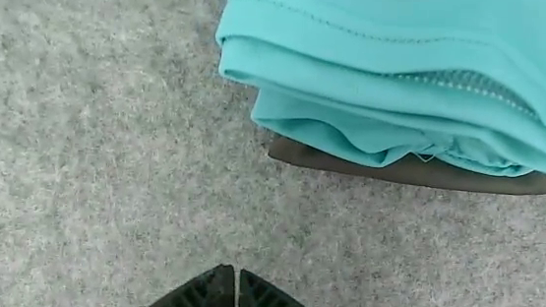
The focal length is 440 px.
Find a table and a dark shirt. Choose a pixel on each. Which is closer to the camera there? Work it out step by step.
Table: at (60, 167), depth ~ 19.7 cm
Dark shirt: at (386, 171), depth ~ 17.3 cm
Comparison: 17.3 < 19.7
Answer: dark shirt
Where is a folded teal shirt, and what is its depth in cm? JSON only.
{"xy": [413, 69], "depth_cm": 13.3}
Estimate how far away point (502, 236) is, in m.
0.212
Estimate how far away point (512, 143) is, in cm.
13.8
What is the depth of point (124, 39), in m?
0.188
